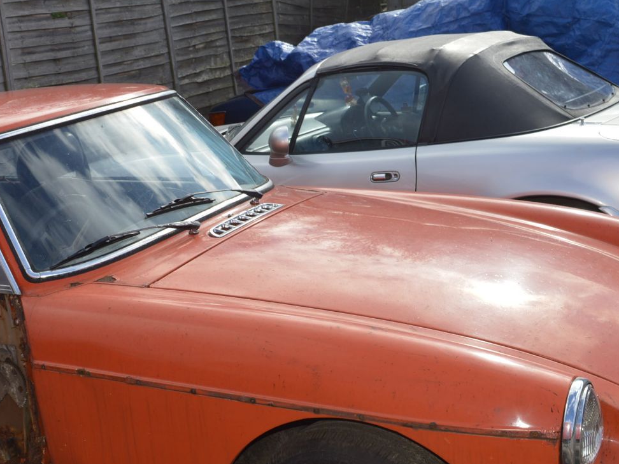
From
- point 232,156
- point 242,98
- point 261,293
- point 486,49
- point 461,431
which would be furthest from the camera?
point 242,98

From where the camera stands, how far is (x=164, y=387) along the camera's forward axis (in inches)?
114

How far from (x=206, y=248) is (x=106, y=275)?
0.40 m

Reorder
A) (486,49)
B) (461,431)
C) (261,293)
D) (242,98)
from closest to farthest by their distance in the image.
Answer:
(461,431) < (261,293) < (486,49) < (242,98)

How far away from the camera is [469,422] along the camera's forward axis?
2547 mm

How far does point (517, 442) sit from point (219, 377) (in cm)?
88

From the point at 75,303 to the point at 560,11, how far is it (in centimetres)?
658

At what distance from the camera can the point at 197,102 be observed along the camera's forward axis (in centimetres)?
1136

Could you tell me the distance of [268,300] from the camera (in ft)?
9.82

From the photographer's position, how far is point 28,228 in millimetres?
3367

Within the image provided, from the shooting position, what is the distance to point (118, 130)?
12.9 feet

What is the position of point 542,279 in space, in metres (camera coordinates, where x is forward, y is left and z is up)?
(3.25, -0.77, -0.16)

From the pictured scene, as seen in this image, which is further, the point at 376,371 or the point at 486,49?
the point at 486,49

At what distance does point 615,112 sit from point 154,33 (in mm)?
6138

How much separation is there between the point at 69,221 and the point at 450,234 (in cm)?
145

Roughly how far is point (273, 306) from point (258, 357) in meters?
0.22

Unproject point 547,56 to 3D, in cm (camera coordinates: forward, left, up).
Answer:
(620, -148, 109)

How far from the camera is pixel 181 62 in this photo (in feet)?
36.1

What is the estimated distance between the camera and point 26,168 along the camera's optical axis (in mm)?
3533

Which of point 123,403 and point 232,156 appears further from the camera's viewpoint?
point 232,156

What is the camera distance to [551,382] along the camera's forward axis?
101 inches

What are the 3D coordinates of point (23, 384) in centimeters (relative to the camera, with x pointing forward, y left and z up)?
(327, 103, -55)

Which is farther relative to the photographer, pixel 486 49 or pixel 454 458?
pixel 486 49
